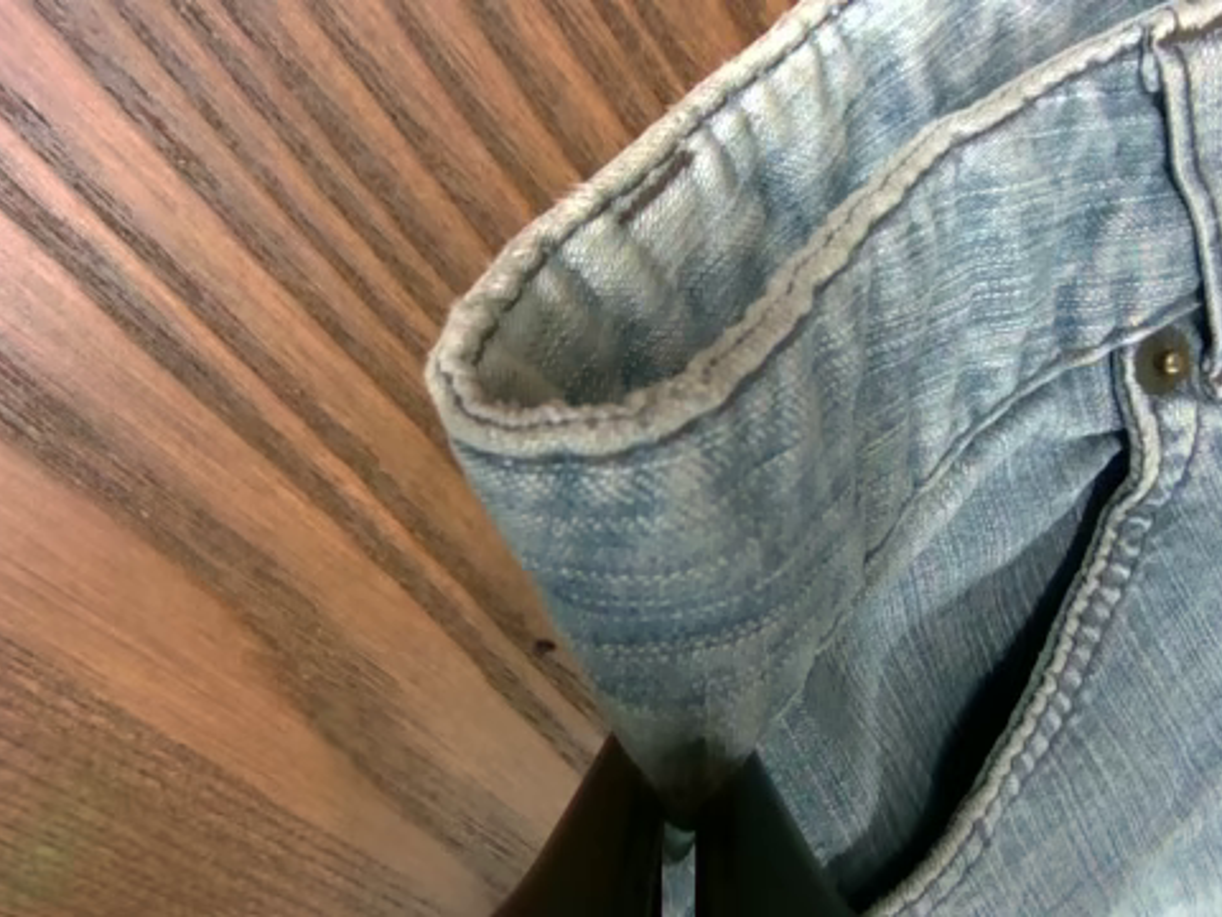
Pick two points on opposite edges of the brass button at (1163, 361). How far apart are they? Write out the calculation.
Physical size ≈ 1.0 cm
Opposite edges: (1163, 329), (1163, 393)
Apparent size = 393 - 329 = 64 px
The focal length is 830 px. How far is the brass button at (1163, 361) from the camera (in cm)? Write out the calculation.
Distance = focal length * physical size / apparent size = 830 * 1.0 / 64 = 13.0 cm
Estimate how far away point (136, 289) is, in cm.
10.0
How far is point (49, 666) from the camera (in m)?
0.118
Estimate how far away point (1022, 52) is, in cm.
10.4
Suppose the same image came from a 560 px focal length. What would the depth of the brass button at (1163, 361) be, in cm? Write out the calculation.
Distance = focal length * physical size / apparent size = 560 * 1.0 / 64 = 8.8 cm
